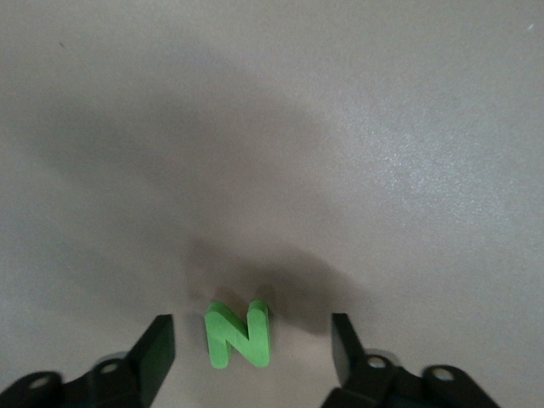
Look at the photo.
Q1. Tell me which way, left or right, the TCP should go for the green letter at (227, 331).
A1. I'd say left.

